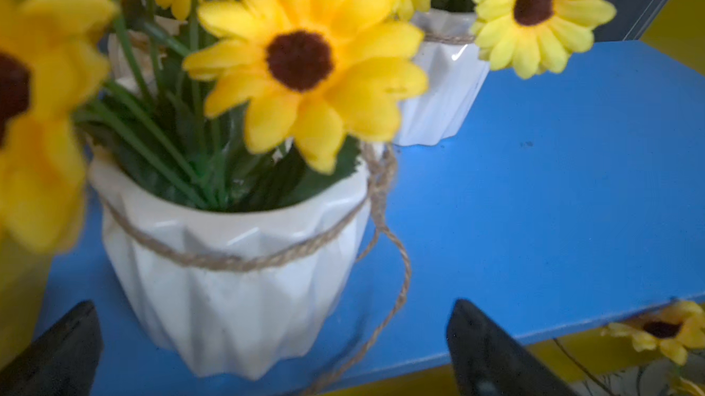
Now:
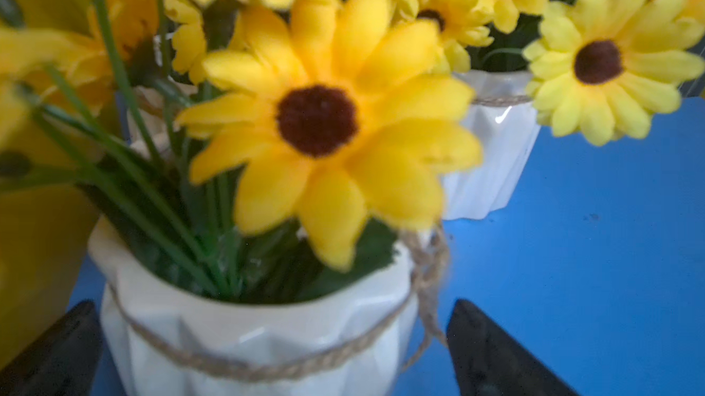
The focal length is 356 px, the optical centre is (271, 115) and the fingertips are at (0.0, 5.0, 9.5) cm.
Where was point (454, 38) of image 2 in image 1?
out of view
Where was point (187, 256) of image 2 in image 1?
[182, 179]
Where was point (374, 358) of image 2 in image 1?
[338, 246]
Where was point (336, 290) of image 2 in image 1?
[310, 196]
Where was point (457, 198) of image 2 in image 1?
[415, 126]
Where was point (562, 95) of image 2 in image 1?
[500, 35]
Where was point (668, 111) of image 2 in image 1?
[582, 50]
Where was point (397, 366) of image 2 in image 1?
[355, 251]
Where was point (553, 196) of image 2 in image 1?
[496, 125]
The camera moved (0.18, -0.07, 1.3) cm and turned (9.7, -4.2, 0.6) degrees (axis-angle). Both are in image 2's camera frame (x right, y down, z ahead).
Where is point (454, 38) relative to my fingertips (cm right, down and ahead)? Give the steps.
Match in image 1: out of view, so can't triangulate
Estimated depth ~ 12.4 cm
Right of the camera ~ 6.4 cm
Down from the camera ~ -2.5 cm
From the fingertips = (right, down, depth) - fingertips = (6.4, -2.5, 12.4) - (0.0, 5.0, 9.5) = (6.4, -7.5, 2.9) cm
Between the fingers? no
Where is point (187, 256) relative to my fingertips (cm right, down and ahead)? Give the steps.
Match in image 1: (182, 179)
Lens distortion: small, but non-square pixels can throw off triangulation
Estimated depth ~ 8.2 cm
Right of the camera ~ -1.9 cm
Down from the camera ~ 3.1 cm
From the fingertips = (right, down, depth) - fingertips = (-1.9, 3.1, 8.2) - (0.0, 5.0, 9.5) = (-1.9, -1.9, -1.3) cm
Between the fingers? no
